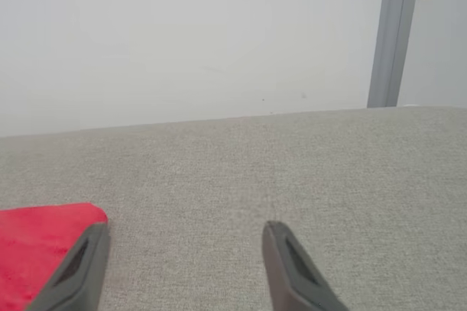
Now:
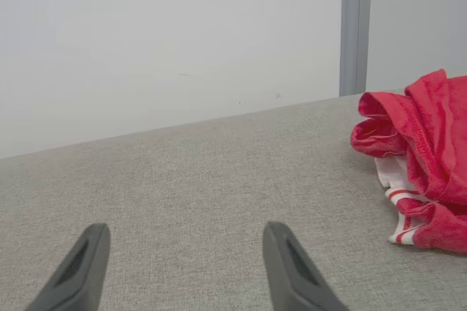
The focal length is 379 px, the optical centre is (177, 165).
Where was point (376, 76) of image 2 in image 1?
[411, 85]
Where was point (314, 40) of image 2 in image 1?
[347, 43]
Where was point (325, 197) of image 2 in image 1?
[319, 224]
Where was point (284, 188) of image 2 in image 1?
[280, 208]
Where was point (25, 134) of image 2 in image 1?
[48, 111]
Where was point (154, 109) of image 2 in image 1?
[176, 98]
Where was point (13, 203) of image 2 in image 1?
[22, 188]
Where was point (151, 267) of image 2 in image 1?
[136, 273]
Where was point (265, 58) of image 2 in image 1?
[294, 57]
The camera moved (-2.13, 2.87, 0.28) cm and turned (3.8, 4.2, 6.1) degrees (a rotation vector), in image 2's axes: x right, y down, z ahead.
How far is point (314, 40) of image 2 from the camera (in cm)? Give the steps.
Match in image 1: (347, 43)
Lens distortion: small
Corrected for the turn = (347, 43) rotated by (-3.8, -4.2, -6.1) degrees = (300, 58)
Shift in y = 58 − 40 = 18 px
Pixels from centre = 58 − 165 = -107 px
Depth = (focal length × move down − pixels from centre × move ahead) ÷ shift = (379 × 2.87 − (-107) × 0.28) ÷ 18 = (1087.73 − (-29.96)) ÷ 18 = 1117.69 ÷ 18 = 62.1 cm
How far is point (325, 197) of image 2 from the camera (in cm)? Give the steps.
Match in image 1: (319, 224)
Lens distortion: small
Corrected for the turn = (319, 224) rotated by (-3.8, -4.2, -6.1) degrees = (296, 234)
Shift in y = 234 − 197 = 37 px
Pixels from centre = 234 − 165 = 69 px
Depth = (focal length × move down − pixels from centre × move ahead) ÷ shift = (379 × 2.87 − 69 × 0.28) ÷ 37 = (1087.73 − 19.32) ÷ 37 = 1068.41 ÷ 37 = 28.9 cm
